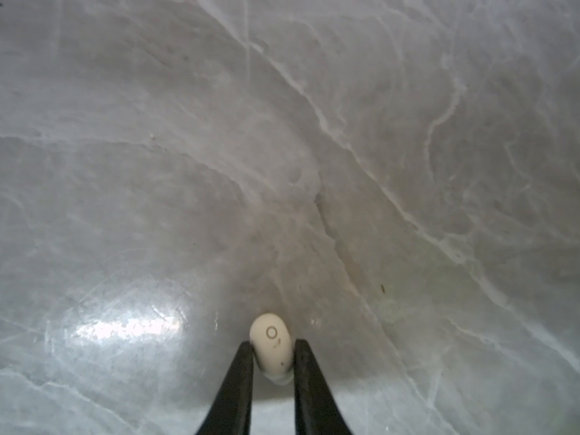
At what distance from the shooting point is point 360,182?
10.7 centimetres

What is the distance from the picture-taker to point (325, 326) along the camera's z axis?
4.32 inches

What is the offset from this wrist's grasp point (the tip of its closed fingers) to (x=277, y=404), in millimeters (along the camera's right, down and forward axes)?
(3, 27, 15)

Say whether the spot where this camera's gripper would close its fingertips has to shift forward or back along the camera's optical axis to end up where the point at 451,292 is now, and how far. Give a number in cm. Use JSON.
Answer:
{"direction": "forward", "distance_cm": 2.5}

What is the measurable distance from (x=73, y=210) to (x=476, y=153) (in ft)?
0.554

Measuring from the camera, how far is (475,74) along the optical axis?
0.367 ft

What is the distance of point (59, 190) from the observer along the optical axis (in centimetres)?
8.5

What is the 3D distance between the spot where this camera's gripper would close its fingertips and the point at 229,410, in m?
0.032

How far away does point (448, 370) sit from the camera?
0.123 metres

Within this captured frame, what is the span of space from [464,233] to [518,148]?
0.043m

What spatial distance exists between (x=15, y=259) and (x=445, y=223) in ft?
0.578

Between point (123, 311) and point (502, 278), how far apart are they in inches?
6.65

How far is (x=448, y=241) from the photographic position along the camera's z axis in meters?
0.117

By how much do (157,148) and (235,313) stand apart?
0.070m

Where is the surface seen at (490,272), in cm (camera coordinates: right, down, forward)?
(9.3, 2.4, 12.2)

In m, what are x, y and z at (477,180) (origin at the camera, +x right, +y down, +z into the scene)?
(0.083, -0.016, 0.117)

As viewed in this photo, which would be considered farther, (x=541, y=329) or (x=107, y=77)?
(x=541, y=329)

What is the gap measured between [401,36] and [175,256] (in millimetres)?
125

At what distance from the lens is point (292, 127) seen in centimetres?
9.9

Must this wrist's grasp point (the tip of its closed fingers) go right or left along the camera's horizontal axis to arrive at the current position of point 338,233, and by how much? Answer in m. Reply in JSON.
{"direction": "right", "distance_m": 0.030}

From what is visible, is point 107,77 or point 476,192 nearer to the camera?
point 107,77

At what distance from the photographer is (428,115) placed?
0.110m

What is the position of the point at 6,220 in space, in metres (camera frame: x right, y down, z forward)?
(-0.106, 0.001, 0.082)

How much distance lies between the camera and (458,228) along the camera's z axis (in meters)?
0.117

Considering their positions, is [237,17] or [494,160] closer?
[237,17]
